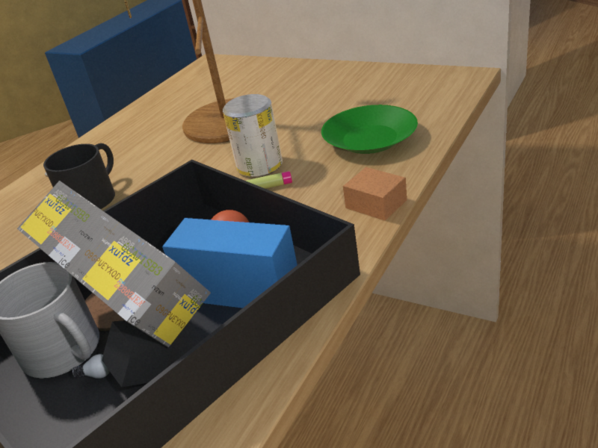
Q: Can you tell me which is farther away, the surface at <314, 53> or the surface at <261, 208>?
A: the surface at <314, 53>
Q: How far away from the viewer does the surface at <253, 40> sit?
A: approx. 1393 mm
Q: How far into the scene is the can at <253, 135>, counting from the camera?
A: approx. 923 mm
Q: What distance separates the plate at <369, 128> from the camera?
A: approx. 1038 mm
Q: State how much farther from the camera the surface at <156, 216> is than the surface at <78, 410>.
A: approx. 235 mm
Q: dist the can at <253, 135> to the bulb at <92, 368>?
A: approx. 419 mm
